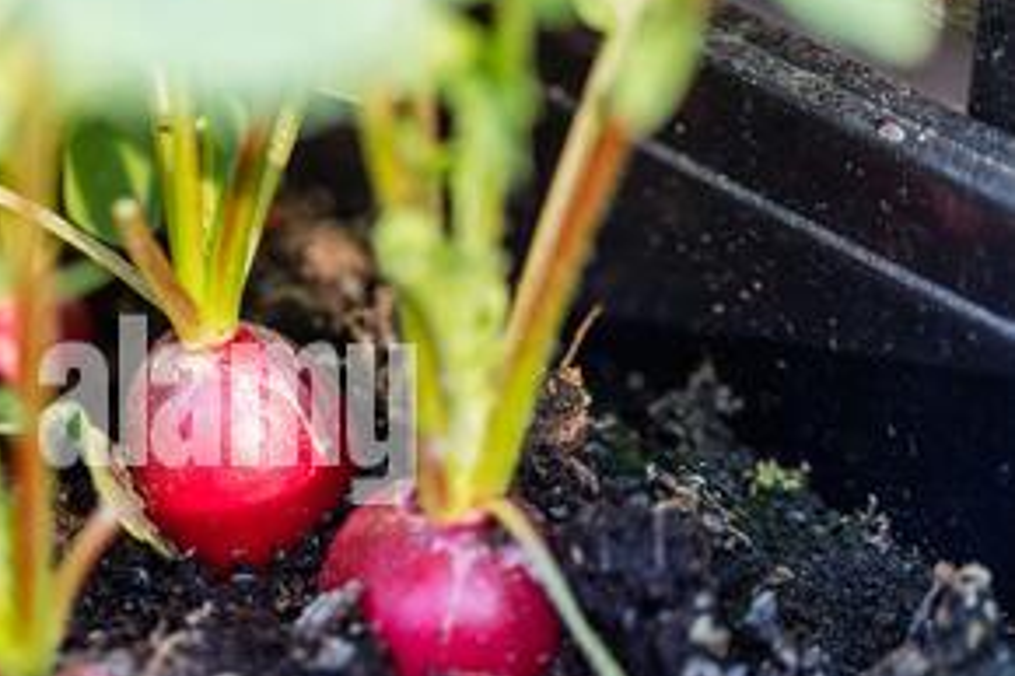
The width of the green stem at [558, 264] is six millimetres.
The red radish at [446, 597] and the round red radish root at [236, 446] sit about fifty-one millimetres from each other.
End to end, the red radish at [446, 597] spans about twenty-eight millimetres.
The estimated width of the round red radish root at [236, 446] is twenty-seven millimetres.
